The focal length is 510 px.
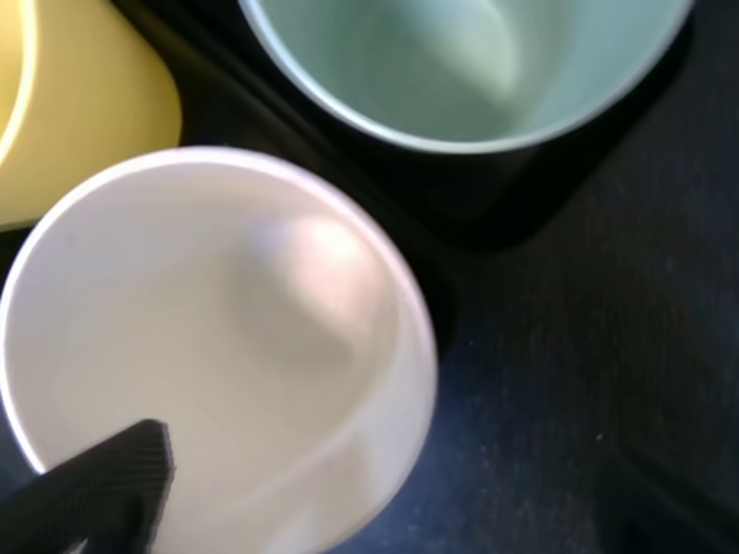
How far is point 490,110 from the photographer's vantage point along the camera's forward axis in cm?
15.5

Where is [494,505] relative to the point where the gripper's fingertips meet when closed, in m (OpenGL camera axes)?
(0.041, -0.048, -0.074)

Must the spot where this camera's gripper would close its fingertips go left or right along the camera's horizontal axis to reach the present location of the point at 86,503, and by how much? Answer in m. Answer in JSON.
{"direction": "left", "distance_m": 0.043}

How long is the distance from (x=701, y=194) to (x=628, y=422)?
0.078 meters

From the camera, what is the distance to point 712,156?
0.510 feet

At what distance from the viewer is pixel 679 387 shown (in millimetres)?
165

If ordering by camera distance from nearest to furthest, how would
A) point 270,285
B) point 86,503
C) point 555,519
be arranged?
point 86,503
point 270,285
point 555,519

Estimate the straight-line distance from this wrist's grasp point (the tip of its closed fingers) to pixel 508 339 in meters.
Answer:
0.081

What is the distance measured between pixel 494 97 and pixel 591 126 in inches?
1.30

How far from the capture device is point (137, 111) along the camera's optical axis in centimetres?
12.7

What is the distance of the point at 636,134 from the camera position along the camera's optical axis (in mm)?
157

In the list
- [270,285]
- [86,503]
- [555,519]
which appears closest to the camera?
[86,503]

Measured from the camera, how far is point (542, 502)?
0.172 metres

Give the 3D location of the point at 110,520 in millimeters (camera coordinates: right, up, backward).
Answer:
(-40, -38, -78)

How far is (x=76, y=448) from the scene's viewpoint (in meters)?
0.089

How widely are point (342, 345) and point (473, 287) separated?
0.153ft

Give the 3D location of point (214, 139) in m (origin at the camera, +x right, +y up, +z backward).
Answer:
(-0.050, 0.045, -0.165)

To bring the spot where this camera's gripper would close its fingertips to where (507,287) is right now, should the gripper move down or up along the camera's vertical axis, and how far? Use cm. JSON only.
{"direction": "up", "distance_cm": 2.8}

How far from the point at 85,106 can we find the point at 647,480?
4.73 inches

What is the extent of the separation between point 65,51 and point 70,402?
6.0 centimetres

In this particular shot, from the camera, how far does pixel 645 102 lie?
0.511 ft

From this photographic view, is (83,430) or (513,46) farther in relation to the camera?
(513,46)

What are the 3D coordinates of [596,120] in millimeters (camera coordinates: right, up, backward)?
(72, 50, -158)

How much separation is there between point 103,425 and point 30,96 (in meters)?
0.059

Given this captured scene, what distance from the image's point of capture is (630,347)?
164 millimetres

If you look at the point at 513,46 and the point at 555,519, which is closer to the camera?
the point at 513,46

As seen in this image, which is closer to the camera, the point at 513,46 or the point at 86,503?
the point at 86,503
